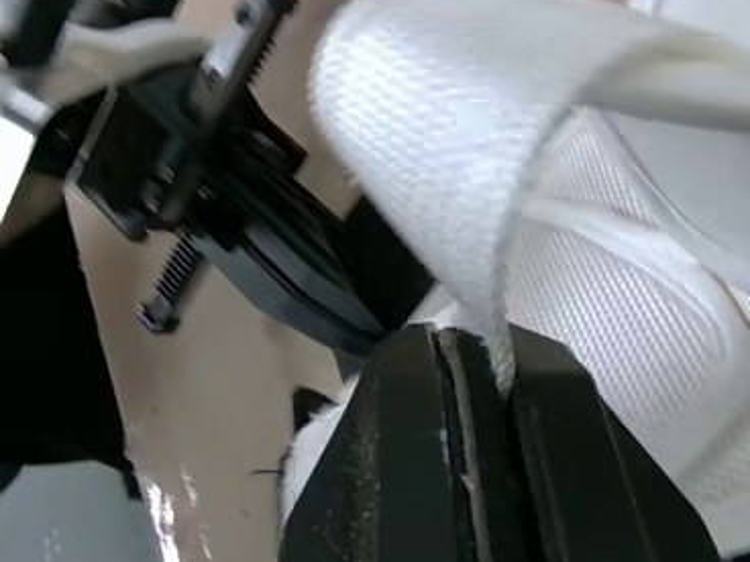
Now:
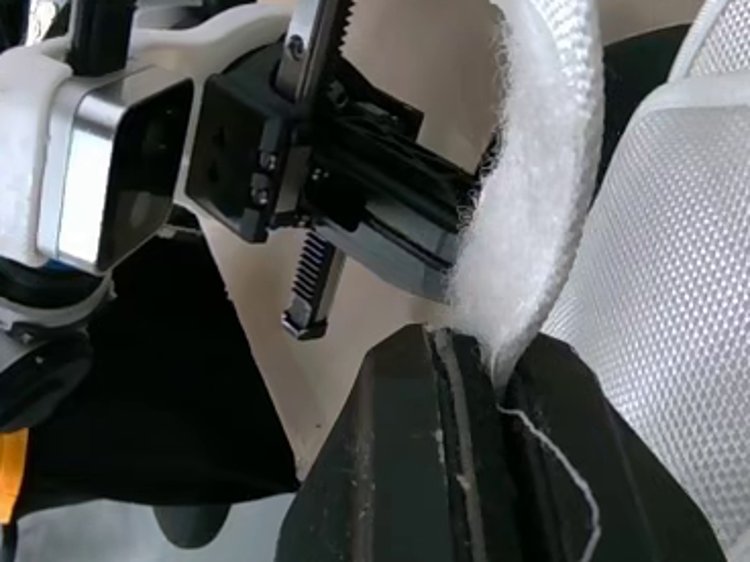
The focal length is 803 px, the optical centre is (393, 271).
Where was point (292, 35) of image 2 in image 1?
[210, 67]
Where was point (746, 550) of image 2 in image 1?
out of view
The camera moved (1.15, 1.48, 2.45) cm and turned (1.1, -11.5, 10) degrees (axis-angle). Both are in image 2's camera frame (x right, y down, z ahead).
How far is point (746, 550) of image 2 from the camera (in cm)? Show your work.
Same point in image 1: out of view, so can't triangulate
Depth ≈ 11.9 cm
